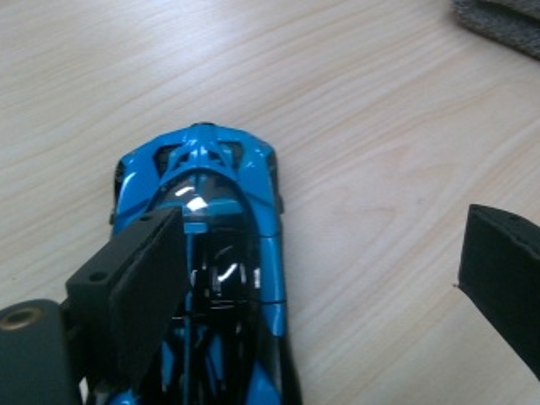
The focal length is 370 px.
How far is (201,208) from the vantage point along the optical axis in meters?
0.14

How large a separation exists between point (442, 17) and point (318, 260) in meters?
0.19

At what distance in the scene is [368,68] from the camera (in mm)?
211

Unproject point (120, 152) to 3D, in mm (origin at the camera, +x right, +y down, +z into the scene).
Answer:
(-74, -25, 185)

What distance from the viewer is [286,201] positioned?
171 mm

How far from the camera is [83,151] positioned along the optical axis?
186mm

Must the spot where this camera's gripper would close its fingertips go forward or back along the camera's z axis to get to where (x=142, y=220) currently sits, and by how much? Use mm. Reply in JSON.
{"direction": "back", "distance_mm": 23}

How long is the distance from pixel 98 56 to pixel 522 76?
0.25m

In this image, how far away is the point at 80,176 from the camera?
7.04 inches

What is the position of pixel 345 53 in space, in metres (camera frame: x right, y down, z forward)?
(0.045, -0.089, 0.217)

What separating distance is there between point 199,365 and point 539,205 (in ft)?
0.55

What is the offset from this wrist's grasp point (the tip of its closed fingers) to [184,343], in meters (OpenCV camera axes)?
(-0.041, 0.036, 0.001)

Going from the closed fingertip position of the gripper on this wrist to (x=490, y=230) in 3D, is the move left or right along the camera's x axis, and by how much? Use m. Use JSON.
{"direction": "right", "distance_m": 0.036}

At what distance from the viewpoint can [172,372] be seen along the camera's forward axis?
112 mm

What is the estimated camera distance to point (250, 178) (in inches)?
5.90

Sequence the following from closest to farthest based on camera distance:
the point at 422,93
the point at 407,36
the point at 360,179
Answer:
the point at 360,179 < the point at 422,93 < the point at 407,36

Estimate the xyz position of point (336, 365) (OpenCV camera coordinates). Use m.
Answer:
(0.026, 0.062, 0.139)

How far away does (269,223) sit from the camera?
0.461 feet

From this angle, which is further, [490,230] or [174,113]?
[174,113]

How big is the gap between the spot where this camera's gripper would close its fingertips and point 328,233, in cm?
5.2

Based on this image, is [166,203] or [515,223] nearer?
[515,223]

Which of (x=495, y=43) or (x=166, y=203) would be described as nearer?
(x=166, y=203)

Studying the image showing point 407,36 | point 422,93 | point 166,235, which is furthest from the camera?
point 407,36

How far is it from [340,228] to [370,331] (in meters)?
0.05

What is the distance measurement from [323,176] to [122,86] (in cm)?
12.2

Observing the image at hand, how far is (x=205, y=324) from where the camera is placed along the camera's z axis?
0.12m

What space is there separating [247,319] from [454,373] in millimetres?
84
